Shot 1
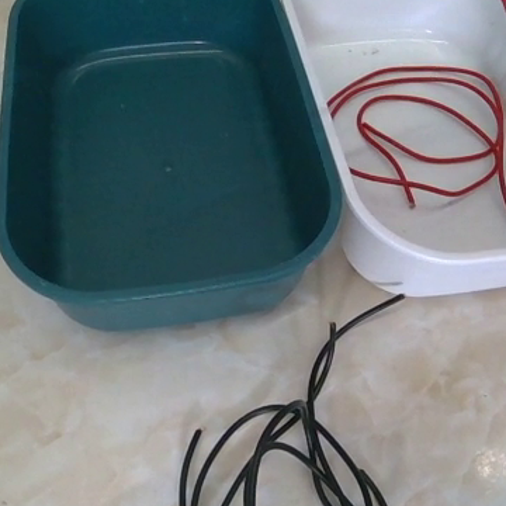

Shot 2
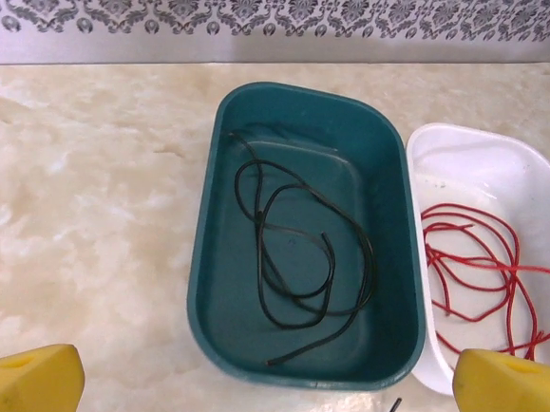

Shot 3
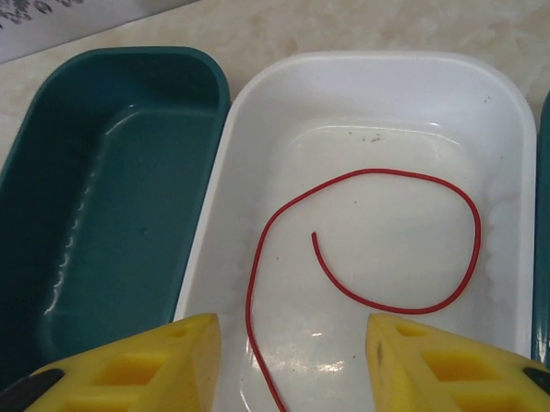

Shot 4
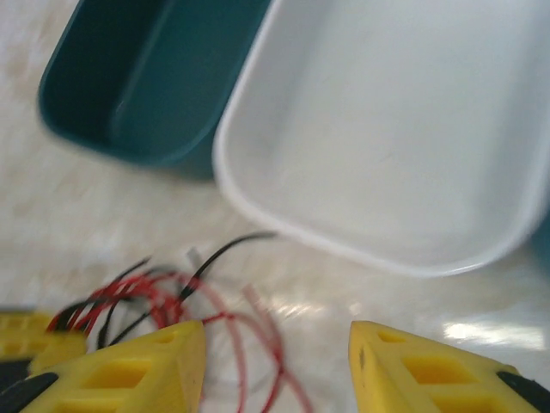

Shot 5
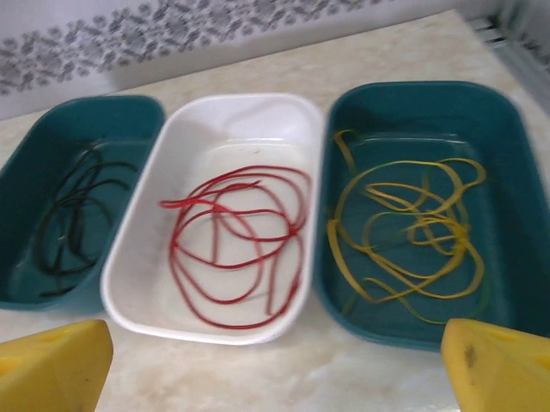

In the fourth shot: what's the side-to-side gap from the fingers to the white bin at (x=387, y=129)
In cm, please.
8 cm right
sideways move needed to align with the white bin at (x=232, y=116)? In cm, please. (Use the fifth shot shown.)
5 cm left
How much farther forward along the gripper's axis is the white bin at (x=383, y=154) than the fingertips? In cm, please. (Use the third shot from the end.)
17 cm
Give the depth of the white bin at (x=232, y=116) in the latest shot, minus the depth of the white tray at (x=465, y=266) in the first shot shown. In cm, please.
12 cm
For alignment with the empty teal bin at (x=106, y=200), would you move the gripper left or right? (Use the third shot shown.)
left
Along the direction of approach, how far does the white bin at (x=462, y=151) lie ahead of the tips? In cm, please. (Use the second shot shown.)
30 cm
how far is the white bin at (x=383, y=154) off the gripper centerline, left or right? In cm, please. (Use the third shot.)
6 cm right
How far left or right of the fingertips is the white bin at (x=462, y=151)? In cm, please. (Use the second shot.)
20 cm right
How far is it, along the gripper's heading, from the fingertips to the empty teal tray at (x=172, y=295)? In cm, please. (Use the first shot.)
14 cm
